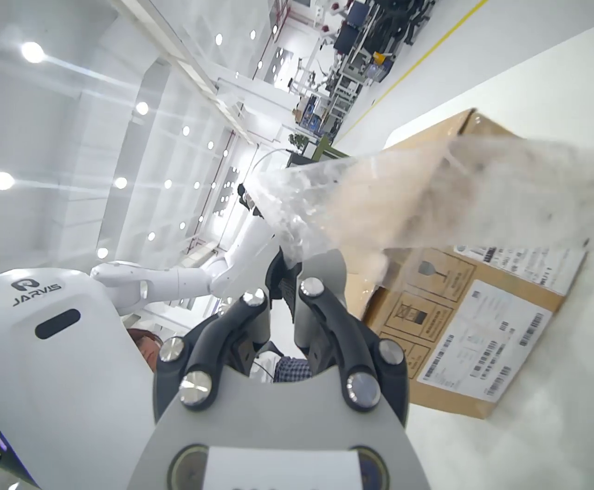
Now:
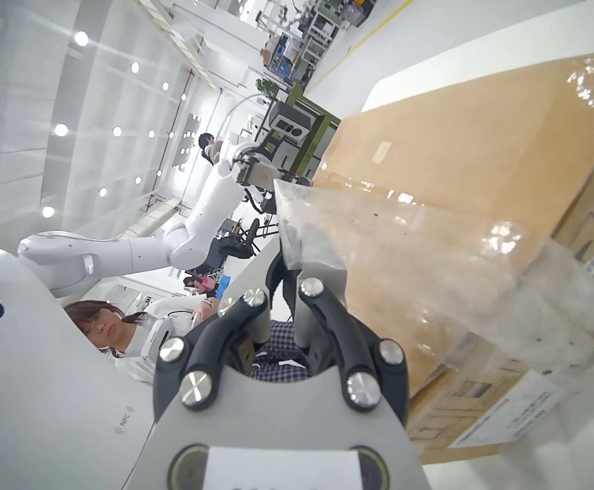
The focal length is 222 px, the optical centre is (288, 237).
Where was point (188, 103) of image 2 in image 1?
[229, 158]
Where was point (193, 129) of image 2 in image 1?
[233, 179]
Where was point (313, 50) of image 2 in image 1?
[339, 106]
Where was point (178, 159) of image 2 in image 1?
[218, 206]
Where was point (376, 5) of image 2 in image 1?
[395, 62]
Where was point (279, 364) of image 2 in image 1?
hidden
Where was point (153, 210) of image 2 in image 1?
[193, 252]
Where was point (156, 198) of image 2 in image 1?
[197, 241]
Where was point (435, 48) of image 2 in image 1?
[452, 93]
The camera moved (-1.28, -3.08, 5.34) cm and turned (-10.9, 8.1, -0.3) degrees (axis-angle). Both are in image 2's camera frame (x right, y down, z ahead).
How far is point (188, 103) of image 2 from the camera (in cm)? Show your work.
Match in image 1: (229, 158)
Lens distortion: small
With the camera's turn undone = (229, 158) rotated by (10.9, -8.1, 0.3) degrees = (187, 100)
Shift in y = 100 − 103 = -3 px, too small to triangulate
Estimated depth ≈ 590.7 cm
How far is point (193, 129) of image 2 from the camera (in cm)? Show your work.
Match in image 1: (233, 179)
Lens distortion: small
With the camera's turn undone = (233, 179) rotated by (10.9, -8.1, 0.3) degrees = (193, 126)
Shift in y = 126 − 129 = -3 px, too small to triangulate
Estimated depth ≈ 610.7 cm
